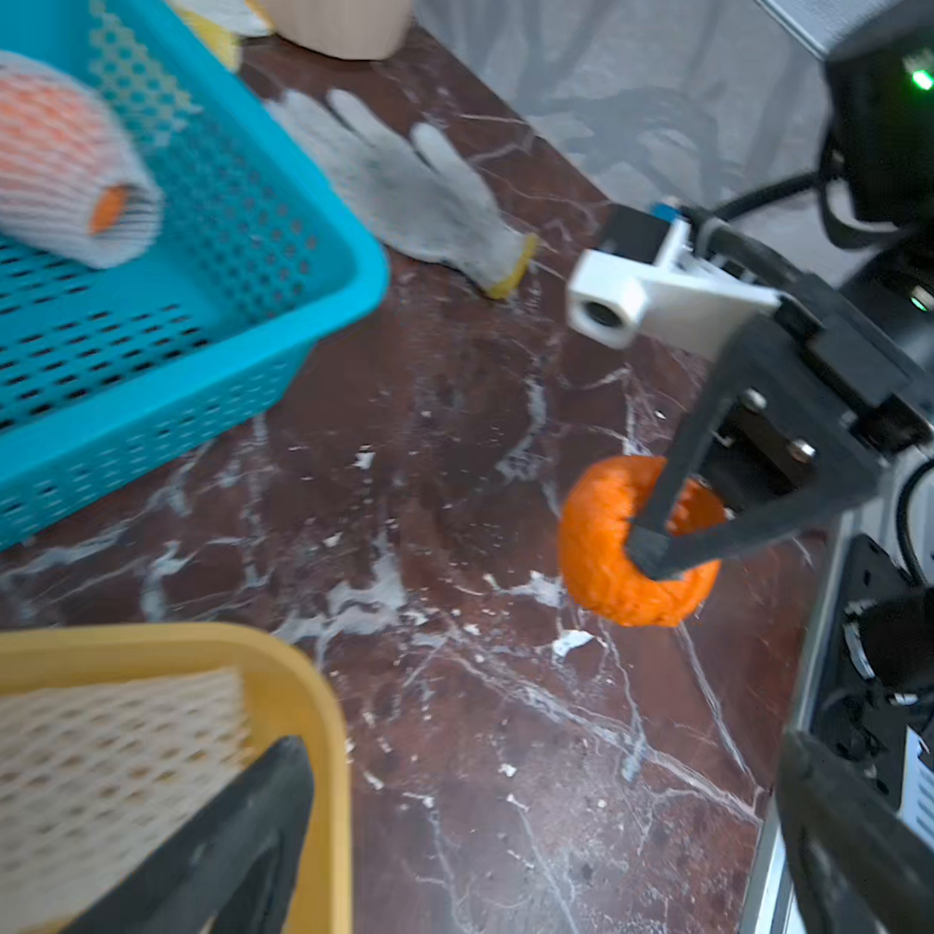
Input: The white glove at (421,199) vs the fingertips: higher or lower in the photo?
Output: higher
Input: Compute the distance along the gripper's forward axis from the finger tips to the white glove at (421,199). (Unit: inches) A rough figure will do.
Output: 16 inches
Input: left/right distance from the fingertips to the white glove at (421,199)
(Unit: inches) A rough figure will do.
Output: 4 inches to the left
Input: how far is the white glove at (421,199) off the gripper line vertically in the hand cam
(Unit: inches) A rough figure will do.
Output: 3 inches up
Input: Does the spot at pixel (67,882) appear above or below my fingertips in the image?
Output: below
